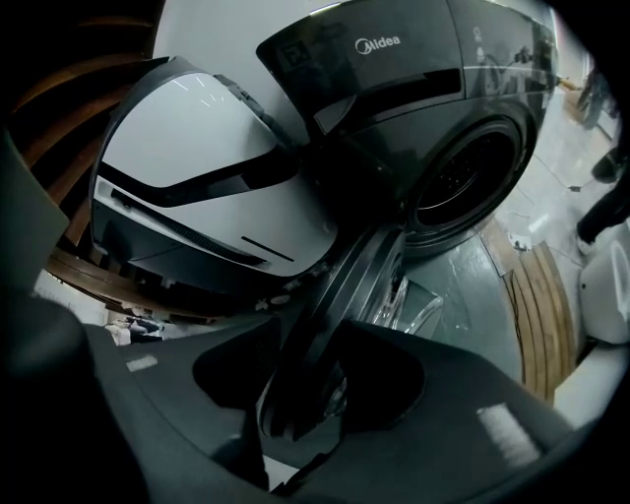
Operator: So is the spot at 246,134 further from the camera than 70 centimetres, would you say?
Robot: no
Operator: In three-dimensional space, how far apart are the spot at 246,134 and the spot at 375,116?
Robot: approximately 29.3 centimetres
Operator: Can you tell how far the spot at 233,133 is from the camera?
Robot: approximately 26.0 centimetres
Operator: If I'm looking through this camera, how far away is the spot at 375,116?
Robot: approximately 13.4 centimetres
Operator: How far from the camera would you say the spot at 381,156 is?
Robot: approximately 18.0 centimetres
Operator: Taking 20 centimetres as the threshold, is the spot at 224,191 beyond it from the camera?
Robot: yes
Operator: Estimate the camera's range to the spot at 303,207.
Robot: approximately 46.7 centimetres
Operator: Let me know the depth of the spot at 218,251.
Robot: approximately 41.9 centimetres
